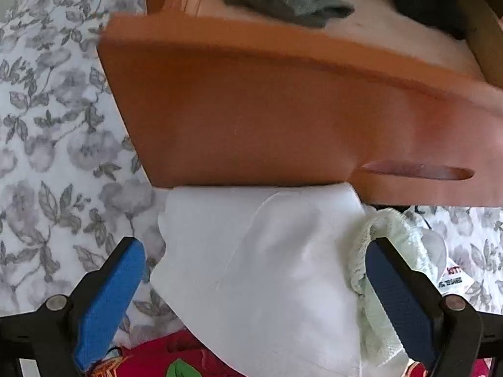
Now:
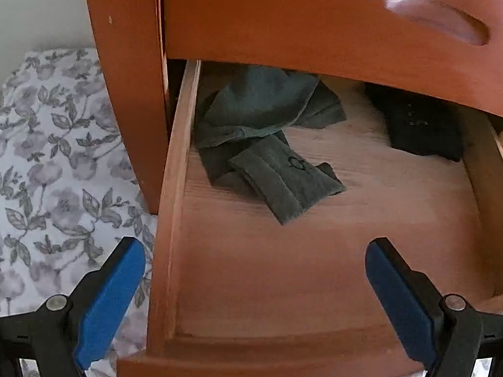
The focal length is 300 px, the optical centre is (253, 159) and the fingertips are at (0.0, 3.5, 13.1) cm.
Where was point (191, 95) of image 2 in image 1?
out of view
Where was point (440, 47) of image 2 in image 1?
out of view
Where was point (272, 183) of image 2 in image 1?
out of view
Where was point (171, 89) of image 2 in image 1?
out of view
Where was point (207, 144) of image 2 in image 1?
out of view
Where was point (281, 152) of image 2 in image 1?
out of view
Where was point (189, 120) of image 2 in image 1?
out of view
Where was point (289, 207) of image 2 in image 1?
[301, 2]
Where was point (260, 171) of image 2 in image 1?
out of view
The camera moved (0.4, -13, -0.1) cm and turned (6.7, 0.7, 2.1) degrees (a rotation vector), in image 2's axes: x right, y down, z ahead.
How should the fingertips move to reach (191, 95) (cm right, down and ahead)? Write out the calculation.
Match in image 1: out of view, so can't triangulate
Depth by eye ≈ 22.6 cm
Right of the camera ≈ -4.8 cm
Down from the camera ≈ -5.0 cm
Offset = (right, down, depth) - fingertips = (-4.8, -5.0, 22.6) - (0.0, 3.5, 13.1) = (-4.8, -8.5, 9.5) cm
Is that point where the fingertips would close? no
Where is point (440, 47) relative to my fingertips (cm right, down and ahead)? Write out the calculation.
Match in image 1: out of view, so can't triangulate
Depth by eye ≈ 17.9 cm
Right of the camera ≈ 13.8 cm
Down from the camera ≈ -8.2 cm
Offset = (right, down, depth) - fingertips = (13.8, -8.2, 17.9) - (0.0, 3.5, 13.1) = (13.8, -11.7, 4.8) cm
Is that point where the fingertips would close? no
